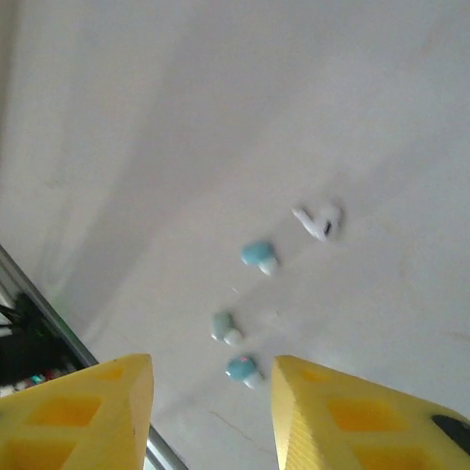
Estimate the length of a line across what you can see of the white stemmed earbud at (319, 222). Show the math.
Physical size ≈ 2.4 cm
Opposite edges: (304, 226), (342, 218)
Size in pixels = √((342 − 304)² + (226 − 218)²) = 39 px
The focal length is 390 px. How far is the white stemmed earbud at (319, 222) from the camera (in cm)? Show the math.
Distance = focal length × physical size / size in pixels = 390 × 2.4 / 39 = 24.0 cm
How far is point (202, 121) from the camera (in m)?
0.31
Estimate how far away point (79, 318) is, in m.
0.44
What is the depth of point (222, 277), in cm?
29.6
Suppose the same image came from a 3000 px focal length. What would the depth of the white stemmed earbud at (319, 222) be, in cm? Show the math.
Distance = focal length × physical size / size in pixels = 3000 × 2.4 / 39 = 184.6 cm
